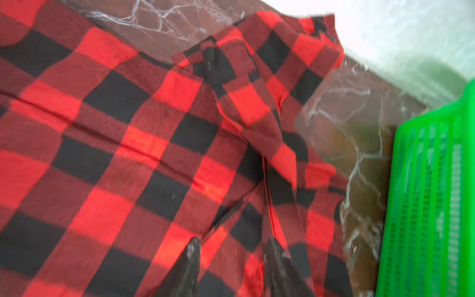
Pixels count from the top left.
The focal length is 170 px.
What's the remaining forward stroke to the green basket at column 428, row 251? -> Close to 6.0 cm.
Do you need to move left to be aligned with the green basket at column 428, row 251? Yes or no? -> no
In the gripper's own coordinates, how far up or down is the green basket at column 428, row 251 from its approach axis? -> Shift 9.8 cm down.
